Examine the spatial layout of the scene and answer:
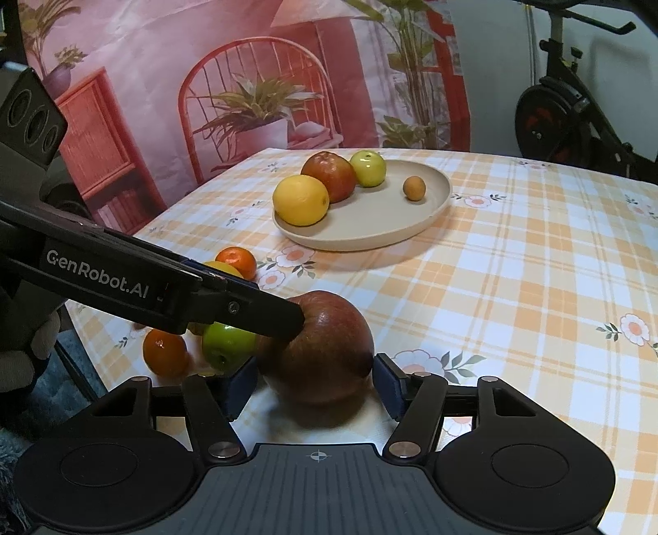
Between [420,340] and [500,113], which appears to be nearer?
[420,340]

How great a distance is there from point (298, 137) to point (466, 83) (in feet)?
2.076

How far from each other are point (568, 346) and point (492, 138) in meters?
1.489

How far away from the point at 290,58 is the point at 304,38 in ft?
0.238

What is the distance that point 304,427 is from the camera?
0.544ft

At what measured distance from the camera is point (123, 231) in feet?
2.390

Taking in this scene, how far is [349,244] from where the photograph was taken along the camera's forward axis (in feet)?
0.849

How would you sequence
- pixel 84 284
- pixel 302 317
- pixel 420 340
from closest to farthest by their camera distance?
pixel 84 284
pixel 302 317
pixel 420 340

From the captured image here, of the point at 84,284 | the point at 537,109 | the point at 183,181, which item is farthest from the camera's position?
the point at 537,109

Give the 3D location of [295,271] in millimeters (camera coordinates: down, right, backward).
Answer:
(-15, -18, -283)

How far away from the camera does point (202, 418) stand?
0.227ft

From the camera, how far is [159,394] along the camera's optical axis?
0.277ft

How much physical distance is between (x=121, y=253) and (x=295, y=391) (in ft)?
0.307

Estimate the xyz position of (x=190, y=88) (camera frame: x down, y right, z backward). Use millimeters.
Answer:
(-495, -309, -599)

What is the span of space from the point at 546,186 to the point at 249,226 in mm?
391

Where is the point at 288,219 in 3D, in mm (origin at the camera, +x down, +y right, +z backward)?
(-72, -28, -316)

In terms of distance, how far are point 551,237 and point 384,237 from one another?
166mm

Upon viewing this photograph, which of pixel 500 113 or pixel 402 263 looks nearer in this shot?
pixel 402 263

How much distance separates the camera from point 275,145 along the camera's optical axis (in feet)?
2.497

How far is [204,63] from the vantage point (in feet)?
1.874

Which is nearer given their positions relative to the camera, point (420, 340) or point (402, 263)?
point (420, 340)

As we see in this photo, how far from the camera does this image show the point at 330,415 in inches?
6.59

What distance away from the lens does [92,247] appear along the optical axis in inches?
2.72
